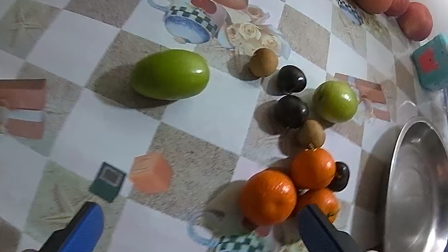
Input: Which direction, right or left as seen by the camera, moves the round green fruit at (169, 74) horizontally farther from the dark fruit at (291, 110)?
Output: Left
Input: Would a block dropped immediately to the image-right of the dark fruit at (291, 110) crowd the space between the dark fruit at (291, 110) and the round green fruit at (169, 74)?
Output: No
